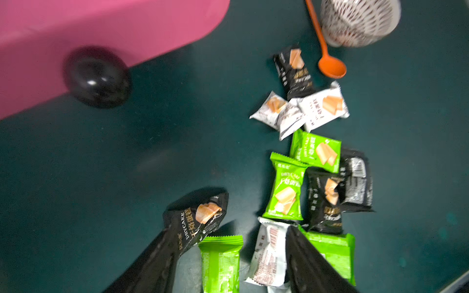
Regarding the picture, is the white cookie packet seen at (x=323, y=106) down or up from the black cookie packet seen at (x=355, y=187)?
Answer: up
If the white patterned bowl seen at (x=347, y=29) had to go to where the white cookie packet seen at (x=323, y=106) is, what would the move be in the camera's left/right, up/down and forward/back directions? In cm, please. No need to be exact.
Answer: left by 3, then down by 10, then forward by 1
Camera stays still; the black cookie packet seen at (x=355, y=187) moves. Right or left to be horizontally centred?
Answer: left
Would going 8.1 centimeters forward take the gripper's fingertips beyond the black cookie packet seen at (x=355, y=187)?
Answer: No
